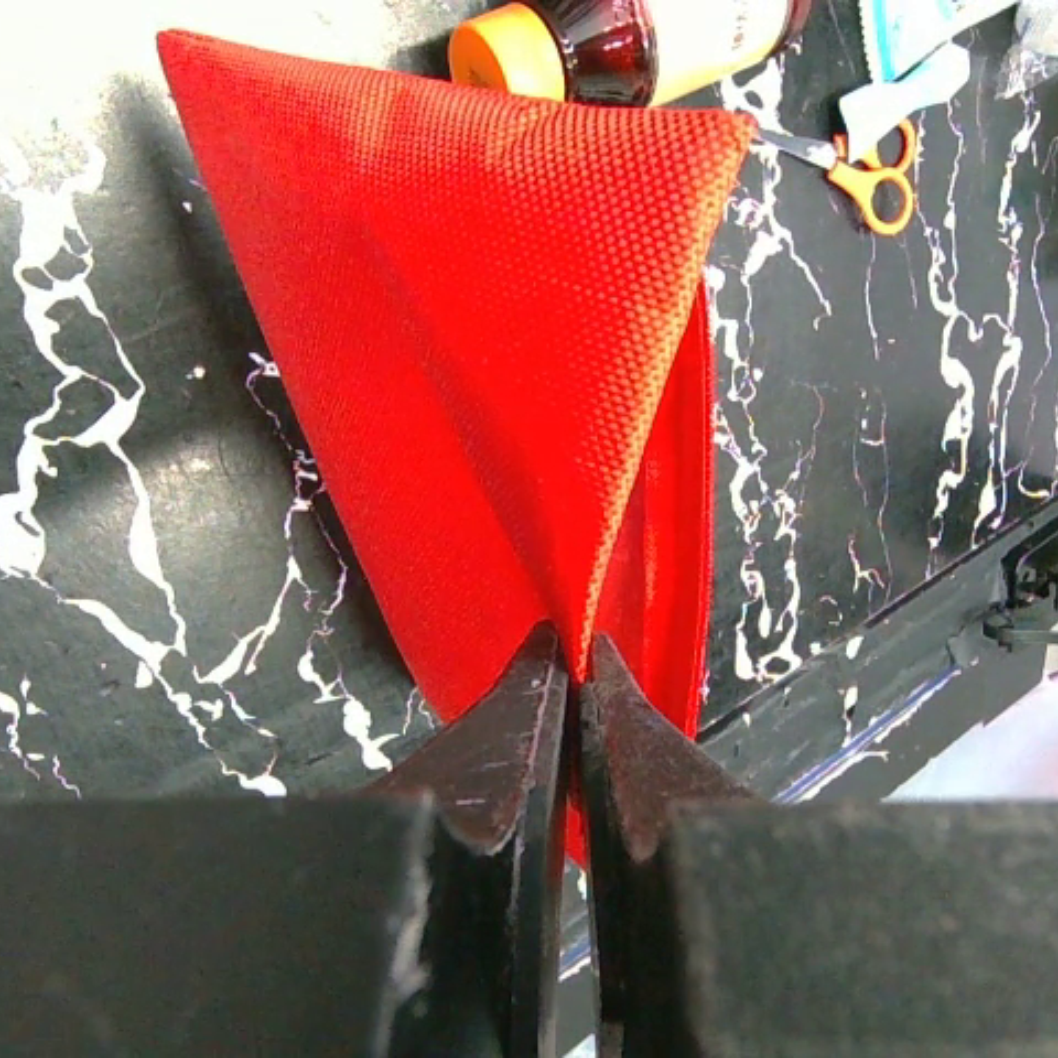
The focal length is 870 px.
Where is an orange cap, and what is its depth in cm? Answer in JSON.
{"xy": [503, 49], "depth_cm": 20.2}
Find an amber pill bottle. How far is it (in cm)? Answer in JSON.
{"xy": [627, 54], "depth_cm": 21.3}
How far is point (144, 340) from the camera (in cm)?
20.8
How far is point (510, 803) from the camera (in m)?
0.075
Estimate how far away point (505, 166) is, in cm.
10.8
